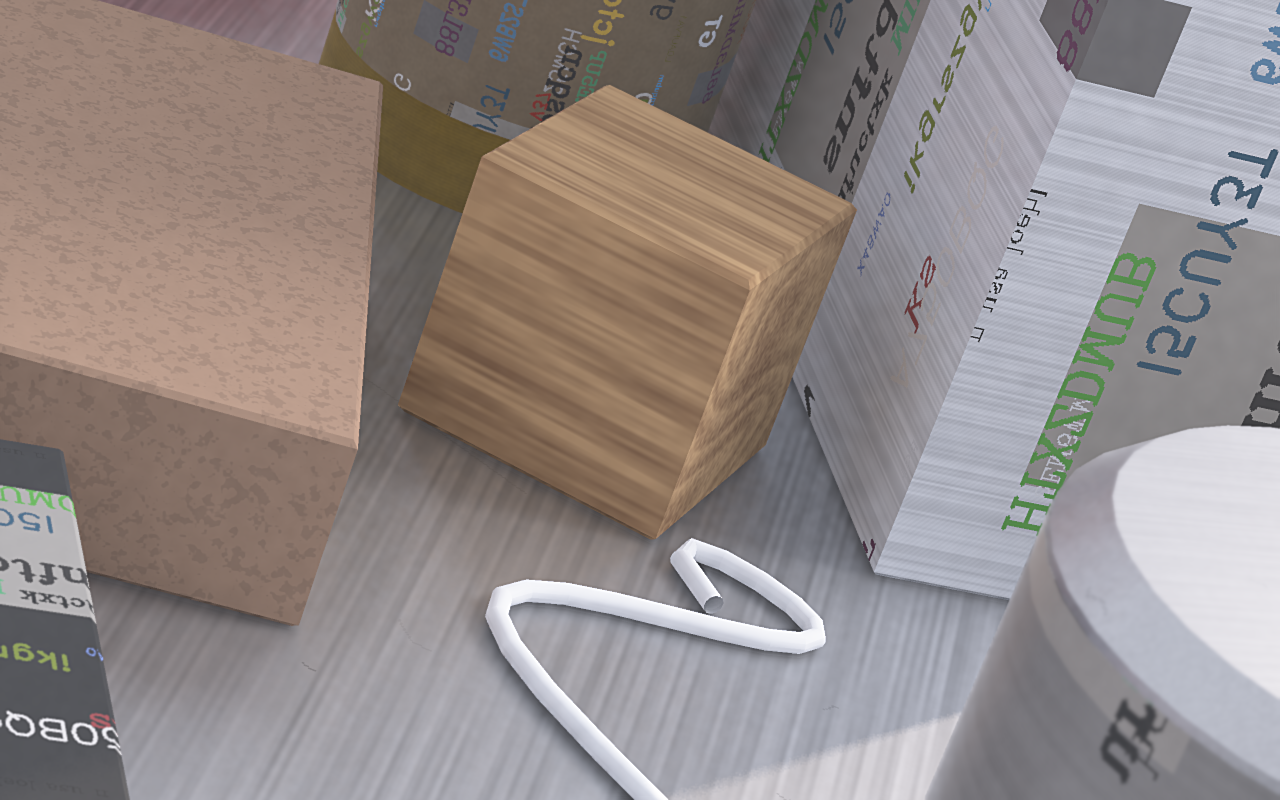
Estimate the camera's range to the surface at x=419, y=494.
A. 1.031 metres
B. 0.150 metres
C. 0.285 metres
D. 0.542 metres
D.
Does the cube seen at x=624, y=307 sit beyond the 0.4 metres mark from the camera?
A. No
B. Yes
B.
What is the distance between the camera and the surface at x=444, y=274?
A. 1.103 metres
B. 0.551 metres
B.
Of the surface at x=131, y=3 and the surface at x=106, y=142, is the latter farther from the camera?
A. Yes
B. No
B.
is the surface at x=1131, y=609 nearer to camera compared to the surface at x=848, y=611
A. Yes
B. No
A.
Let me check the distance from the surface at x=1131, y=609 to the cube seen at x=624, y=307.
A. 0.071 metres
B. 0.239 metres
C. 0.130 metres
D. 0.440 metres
B.
